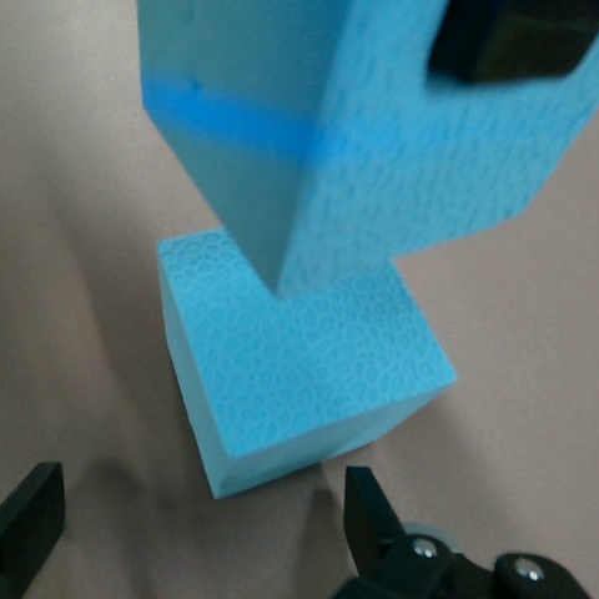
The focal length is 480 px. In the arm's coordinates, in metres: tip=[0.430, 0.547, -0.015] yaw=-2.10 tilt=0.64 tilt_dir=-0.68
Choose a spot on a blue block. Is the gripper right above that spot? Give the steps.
Blue block: pixel (293, 381)
Spot straight below the gripper: (208, 477)
Error right in the image ≈ 0.016 m
Error up in the image ≈ 0.010 m
Image right, in the arm's axes = (cos(yaw), sin(yaw)) = (cos(-2.10), sin(-2.10)) = (-0.505, -0.863)
Image up, in the arm's axes = (-sin(yaw), cos(yaw)) = (0.863, -0.505)
Move = error right × image right + error up × image up = 0.016 × (-0.505, -0.863) + 0.010 × (0.863, -0.505) = (0.001, -0.019) m
New position = tip + move = (0.430, 0.547) + (0.001, -0.019) = (0.431, 0.528) m
Length of the move = √(0.001² + (-0.019)²) = 0.019 m
Lined up (within 0.02 m)? 0.019 < 0.02, so yes
